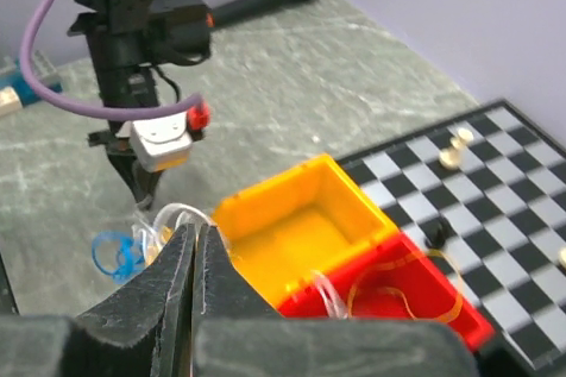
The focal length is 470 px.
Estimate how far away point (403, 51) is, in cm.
78.8
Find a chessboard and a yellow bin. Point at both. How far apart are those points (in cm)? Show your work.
Chessboard: pixel (513, 208), depth ≈ 56.2 cm
Yellow bin: pixel (307, 220), depth ≈ 56.9 cm
Difference across the image ≈ 25.0 cm
Depth difference = 56.9 − 56.2 = 0.7 cm
Total distance = √(difference across the image² + depth difference²) = √(25.0² + 0.7²) = 25.0 cm
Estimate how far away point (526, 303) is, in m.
0.485
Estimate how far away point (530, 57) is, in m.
0.628
